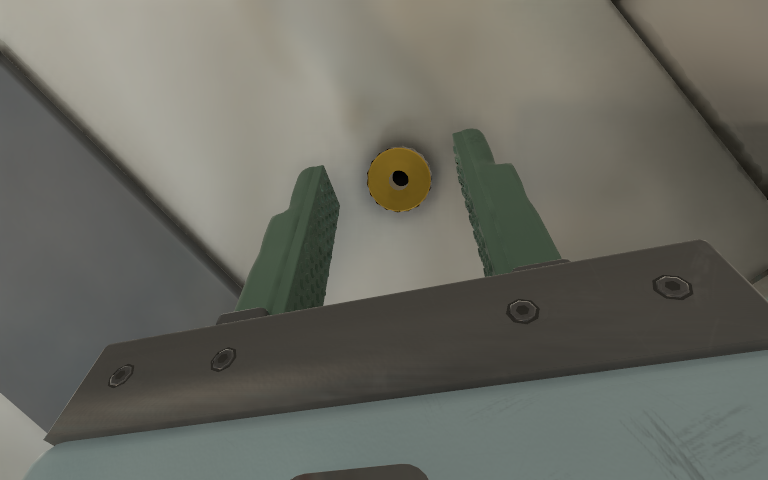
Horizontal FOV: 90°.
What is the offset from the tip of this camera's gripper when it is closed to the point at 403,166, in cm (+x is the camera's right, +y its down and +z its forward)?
(0.5, -0.5, 1.9)

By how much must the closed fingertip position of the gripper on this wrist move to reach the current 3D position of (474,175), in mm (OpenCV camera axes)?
(24, 7, -36)

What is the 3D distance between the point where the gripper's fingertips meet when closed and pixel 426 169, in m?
0.02

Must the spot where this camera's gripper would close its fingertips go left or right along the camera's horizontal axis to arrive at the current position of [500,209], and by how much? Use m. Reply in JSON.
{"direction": "right", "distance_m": 0.026}

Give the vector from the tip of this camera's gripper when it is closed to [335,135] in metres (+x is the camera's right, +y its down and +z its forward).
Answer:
(-0.026, -0.023, 0.034)

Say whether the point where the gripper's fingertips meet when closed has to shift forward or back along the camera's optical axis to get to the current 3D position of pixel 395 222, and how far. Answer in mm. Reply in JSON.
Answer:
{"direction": "forward", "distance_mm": 41}

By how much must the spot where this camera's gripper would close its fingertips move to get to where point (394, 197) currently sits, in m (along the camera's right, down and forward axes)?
(0.001, 0.008, 0.023)

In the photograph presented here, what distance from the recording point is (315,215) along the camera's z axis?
12.6 cm

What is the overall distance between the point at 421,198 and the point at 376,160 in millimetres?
26

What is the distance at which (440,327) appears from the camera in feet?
0.20

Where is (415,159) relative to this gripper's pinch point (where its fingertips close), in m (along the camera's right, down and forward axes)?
(0.010, -0.008, 0.017)

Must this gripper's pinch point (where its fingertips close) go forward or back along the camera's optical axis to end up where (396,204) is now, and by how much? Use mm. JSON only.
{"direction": "forward", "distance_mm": 23}

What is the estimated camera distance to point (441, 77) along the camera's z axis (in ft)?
0.56

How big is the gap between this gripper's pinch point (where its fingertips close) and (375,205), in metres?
0.04

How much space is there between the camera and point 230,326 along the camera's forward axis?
7.3 cm

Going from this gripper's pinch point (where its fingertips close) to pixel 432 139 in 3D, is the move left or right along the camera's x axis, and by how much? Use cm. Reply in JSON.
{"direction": "right", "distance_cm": 1.9}

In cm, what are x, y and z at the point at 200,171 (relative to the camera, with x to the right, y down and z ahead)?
(-9.3, -3.5, 19.7)

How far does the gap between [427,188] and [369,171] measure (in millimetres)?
27

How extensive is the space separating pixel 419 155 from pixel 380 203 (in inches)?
1.07

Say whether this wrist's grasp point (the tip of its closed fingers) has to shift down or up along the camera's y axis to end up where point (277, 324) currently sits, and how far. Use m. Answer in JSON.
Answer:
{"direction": "down", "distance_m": 0.042}
